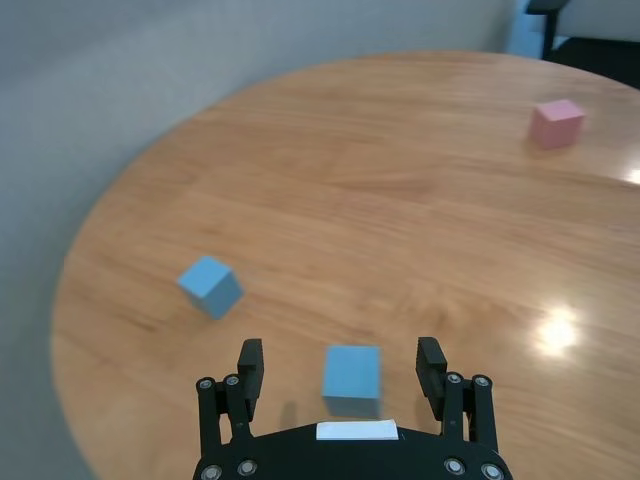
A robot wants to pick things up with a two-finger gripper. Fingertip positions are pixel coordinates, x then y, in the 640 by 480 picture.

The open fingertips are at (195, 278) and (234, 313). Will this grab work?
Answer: Yes

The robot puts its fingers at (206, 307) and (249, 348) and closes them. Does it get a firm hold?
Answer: No

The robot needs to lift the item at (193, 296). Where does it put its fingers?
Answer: [[195, 326], [243, 271]]

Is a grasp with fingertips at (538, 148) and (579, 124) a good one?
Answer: Yes

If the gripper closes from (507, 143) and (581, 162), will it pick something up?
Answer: No

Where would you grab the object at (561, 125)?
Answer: [[516, 127], [590, 140]]

